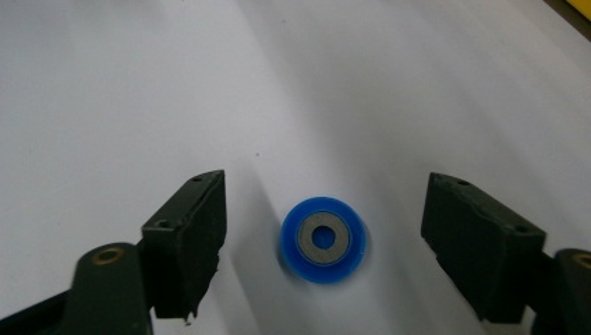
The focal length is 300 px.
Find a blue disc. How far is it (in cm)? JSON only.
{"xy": [326, 272], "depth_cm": 9.9}
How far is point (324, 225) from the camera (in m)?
0.103
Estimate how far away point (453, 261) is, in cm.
7.8
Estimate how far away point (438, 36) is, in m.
0.141
